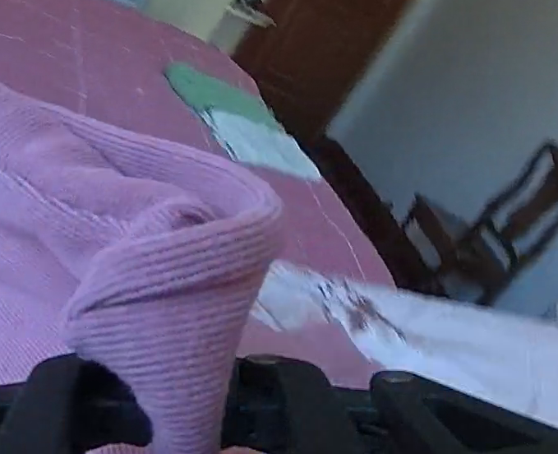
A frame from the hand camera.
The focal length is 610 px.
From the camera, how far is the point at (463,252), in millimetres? ~2453 mm.
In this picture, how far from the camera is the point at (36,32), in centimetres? ~126.8 cm.
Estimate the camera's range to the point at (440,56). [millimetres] ~3249 mm.
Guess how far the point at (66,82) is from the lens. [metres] ~1.143 m.
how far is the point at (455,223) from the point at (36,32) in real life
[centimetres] ~199.7 cm.
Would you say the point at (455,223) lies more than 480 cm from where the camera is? No.
